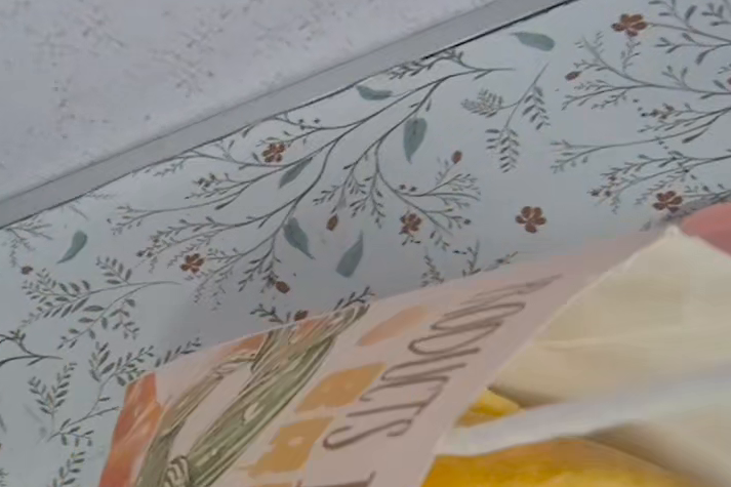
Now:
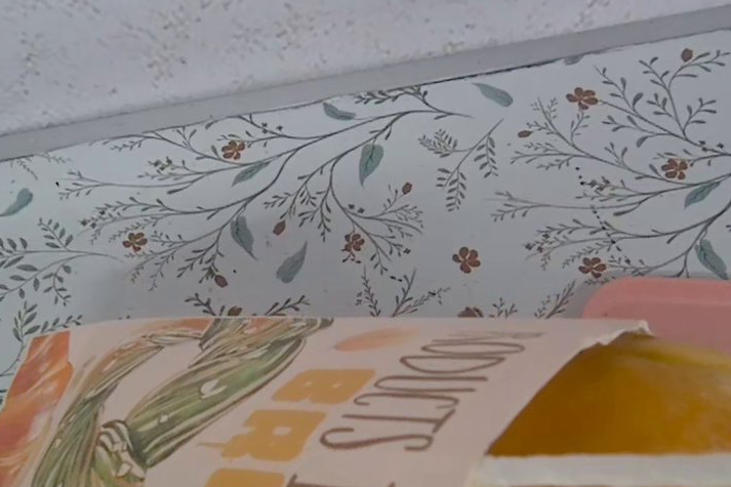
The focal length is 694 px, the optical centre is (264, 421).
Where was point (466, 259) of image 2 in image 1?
[531, 219]
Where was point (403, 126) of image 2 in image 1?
[443, 93]
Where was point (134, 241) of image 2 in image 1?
[191, 263]
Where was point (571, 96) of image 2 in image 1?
[617, 25]
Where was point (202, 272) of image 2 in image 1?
[262, 281]
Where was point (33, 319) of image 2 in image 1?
[107, 357]
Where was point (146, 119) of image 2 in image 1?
[183, 140]
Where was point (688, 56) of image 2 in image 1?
out of view
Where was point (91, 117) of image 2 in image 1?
[130, 148]
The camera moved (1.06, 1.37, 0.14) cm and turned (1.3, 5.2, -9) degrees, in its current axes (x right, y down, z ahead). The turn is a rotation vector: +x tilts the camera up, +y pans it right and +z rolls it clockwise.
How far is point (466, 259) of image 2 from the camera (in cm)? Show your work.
In image 1: (531, 219)
Lens distortion: small, but non-square pixels can throw off triangulation
Depth by eye ≈ 42.9 cm
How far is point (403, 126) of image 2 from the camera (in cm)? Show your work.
In image 1: (443, 93)
Lens distortion: small, but non-square pixels can throw off triangulation
Depth by eye ≈ 47.1 cm
